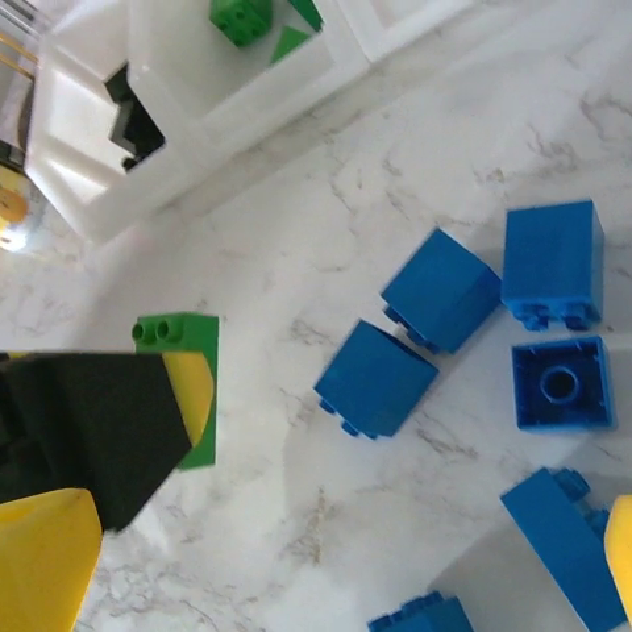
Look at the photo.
How much approach distance remains between the fingertips and the green brick at [174, 332]? Answer: 11.9 cm
Is the green brick at [174, 332] sitting left or right of the fingertips? Answer: Left
